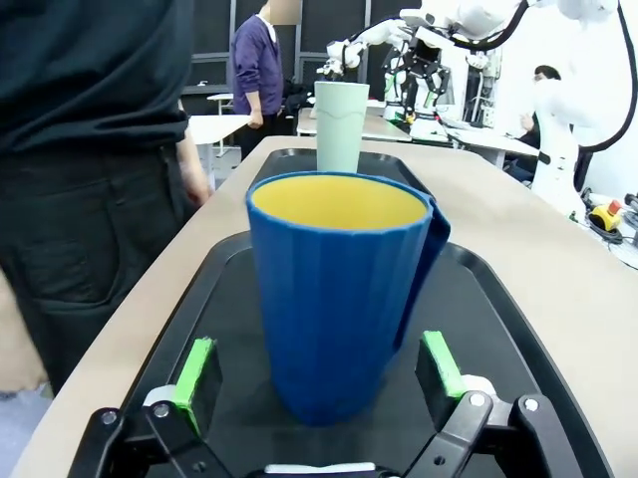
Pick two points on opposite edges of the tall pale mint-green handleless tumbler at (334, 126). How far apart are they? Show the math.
Physical span: about 7.2 cm
Endpoints: (317, 125), (362, 128)
Apparent span = sqrt((362 - 317)^2 + (128 - 125)^2) = 45 px
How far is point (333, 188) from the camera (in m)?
0.18
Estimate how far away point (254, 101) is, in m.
1.98
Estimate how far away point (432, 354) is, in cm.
11.9
